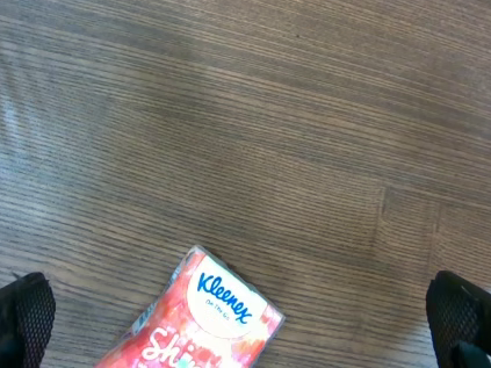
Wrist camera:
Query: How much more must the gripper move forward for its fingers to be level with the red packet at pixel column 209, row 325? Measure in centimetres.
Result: 4.2 centimetres
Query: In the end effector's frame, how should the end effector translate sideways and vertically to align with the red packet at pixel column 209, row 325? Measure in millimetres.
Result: Left 13 millimetres / down 62 millimetres
